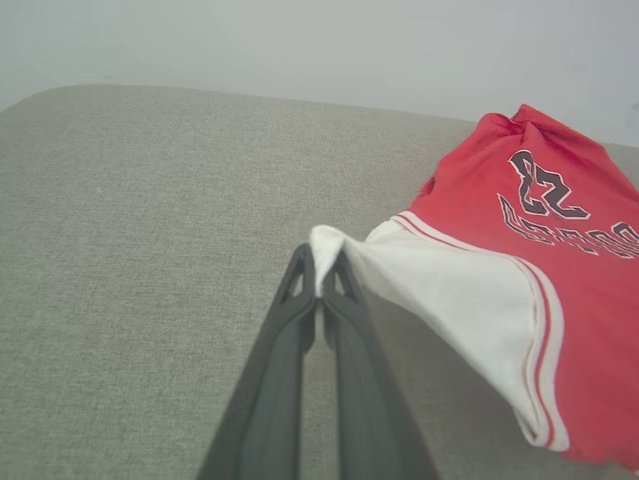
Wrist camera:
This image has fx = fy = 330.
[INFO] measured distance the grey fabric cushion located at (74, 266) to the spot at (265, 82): 20.5 inches
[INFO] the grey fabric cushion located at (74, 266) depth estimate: 8.7 inches
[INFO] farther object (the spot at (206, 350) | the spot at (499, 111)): The spot at (499, 111)
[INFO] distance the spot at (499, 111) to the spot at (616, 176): 15.3 inches
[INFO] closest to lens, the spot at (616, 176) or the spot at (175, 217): The spot at (175, 217)
